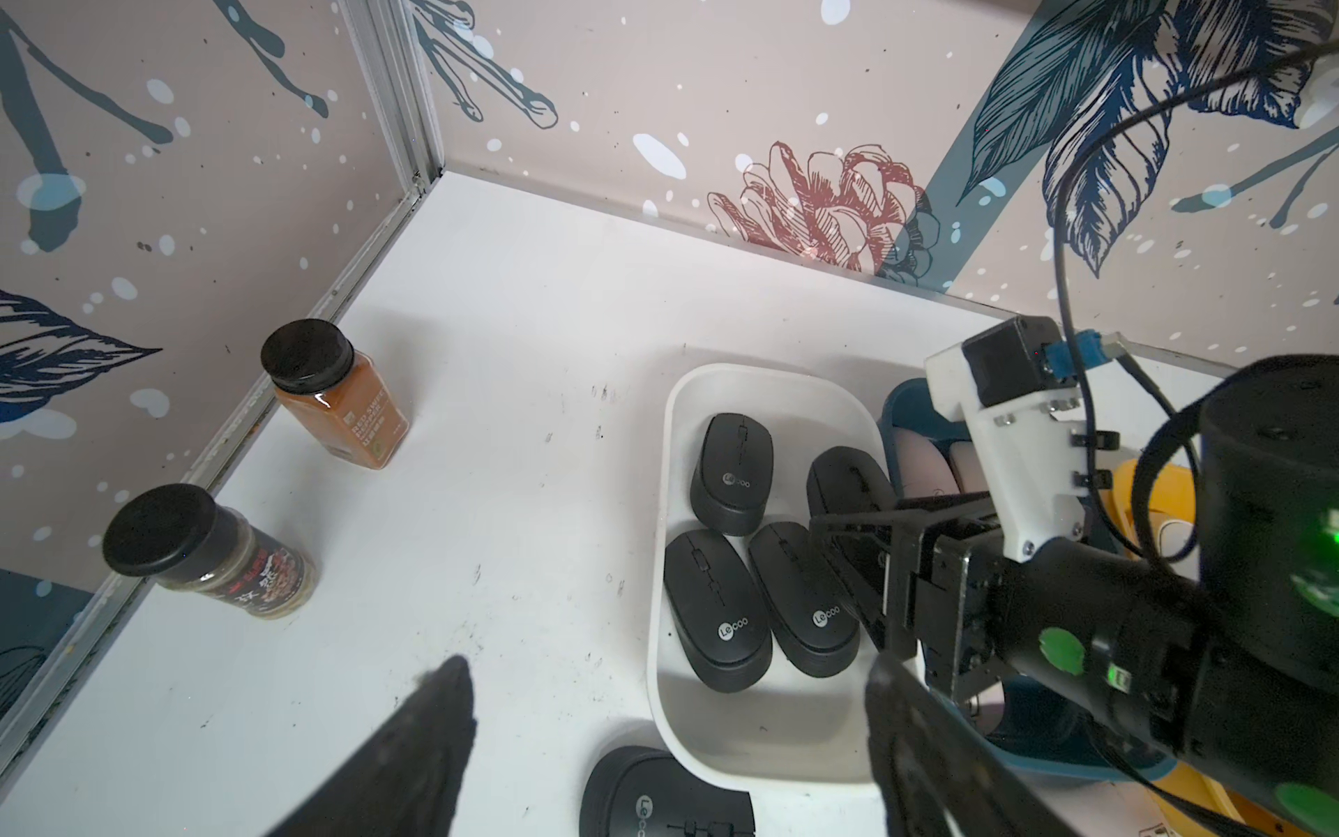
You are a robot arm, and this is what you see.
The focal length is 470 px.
the black mouse seen at (718,605) physical width: 0.059m
distance camera to the black mouse seen at (718,605): 0.304m
